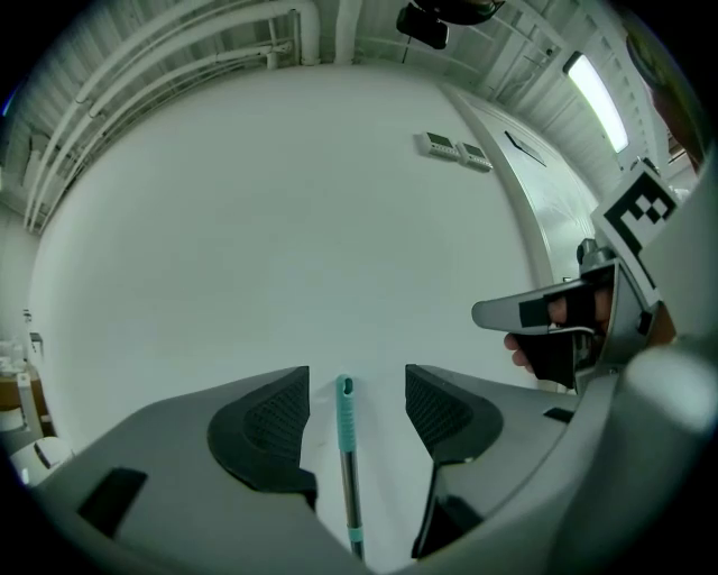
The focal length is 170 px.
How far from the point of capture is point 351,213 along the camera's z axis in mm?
265

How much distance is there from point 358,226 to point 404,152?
0.24 metres

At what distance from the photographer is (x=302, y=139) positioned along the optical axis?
29.6 cm

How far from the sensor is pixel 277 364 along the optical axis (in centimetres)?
20.4

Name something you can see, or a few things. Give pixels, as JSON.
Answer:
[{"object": "mop handle", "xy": [346, 449]}]

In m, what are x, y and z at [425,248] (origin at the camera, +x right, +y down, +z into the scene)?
(0.110, -0.063, 0.268)

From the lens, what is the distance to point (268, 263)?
0.23 metres

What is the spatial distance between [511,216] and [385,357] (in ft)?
1.50

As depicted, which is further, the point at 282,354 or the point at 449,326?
the point at 449,326

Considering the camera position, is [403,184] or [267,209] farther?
[403,184]

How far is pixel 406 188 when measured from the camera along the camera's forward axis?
0.29m

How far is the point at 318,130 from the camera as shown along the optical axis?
1.010ft

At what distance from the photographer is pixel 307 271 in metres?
0.24

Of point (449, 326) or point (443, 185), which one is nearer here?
point (449, 326)

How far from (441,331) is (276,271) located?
0.862ft

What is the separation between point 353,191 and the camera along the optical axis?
10.86 inches

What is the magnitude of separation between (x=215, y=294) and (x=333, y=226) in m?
0.21

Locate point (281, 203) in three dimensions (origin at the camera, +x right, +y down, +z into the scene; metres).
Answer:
(-0.132, -0.140, 0.255)
